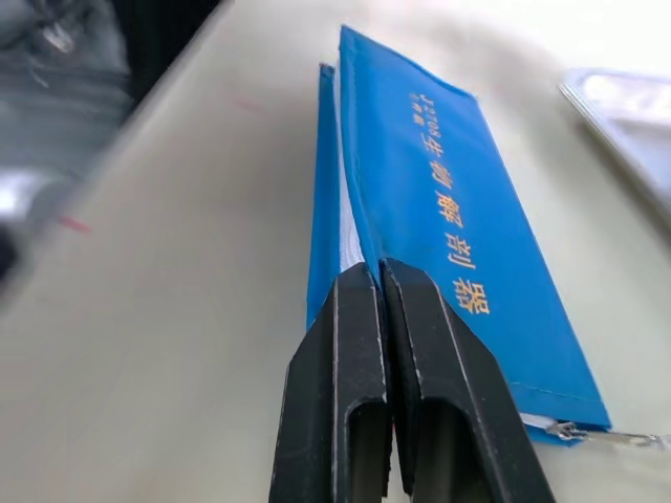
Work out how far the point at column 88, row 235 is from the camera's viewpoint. Roughly 0.151 metres.
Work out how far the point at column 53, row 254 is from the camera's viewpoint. Roughly 0.143 metres.
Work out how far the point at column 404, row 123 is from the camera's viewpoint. Roughly 0.166 metres.
